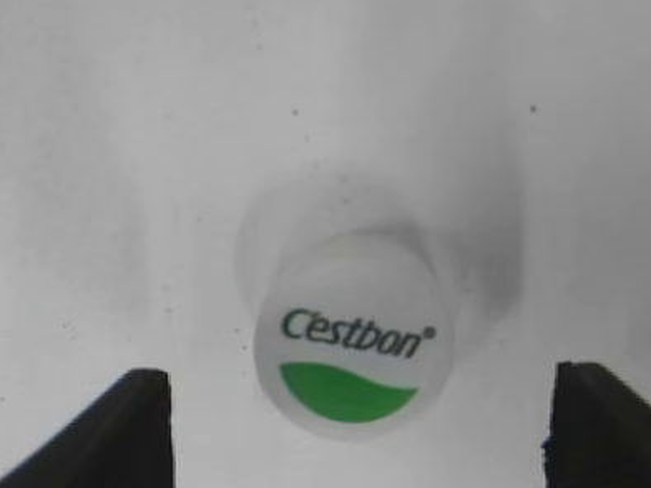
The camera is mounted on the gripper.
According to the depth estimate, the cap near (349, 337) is 11.5 centimeters from the camera.
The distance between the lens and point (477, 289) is 12.3 centimeters.
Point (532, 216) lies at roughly 11.9 centimeters from the camera.
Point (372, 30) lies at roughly 11.4 centimeters from the camera.
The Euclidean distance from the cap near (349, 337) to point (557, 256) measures 3.4 centimeters.
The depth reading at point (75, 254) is 12.6 centimeters.
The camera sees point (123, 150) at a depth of 12.1 centimeters.
